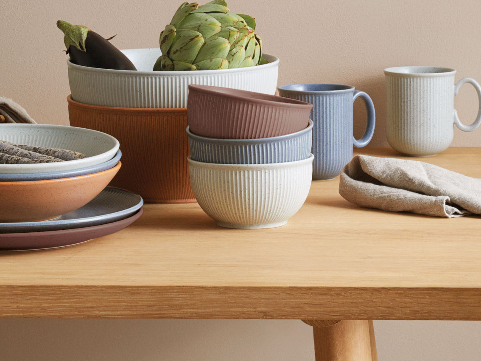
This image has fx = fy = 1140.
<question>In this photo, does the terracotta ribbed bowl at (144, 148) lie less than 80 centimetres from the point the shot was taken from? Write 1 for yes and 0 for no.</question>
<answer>0</answer>
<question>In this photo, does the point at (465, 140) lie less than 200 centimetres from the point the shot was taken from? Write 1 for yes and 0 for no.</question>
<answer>1</answer>
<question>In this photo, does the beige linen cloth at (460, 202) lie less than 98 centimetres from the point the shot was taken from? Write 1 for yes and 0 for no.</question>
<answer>0</answer>
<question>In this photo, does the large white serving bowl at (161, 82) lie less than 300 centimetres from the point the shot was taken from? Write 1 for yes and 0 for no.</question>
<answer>1</answer>
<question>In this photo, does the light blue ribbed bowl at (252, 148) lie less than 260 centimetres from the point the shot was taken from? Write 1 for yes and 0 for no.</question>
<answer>1</answer>
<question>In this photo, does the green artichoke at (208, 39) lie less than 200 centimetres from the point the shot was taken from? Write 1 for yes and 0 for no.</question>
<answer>1</answer>
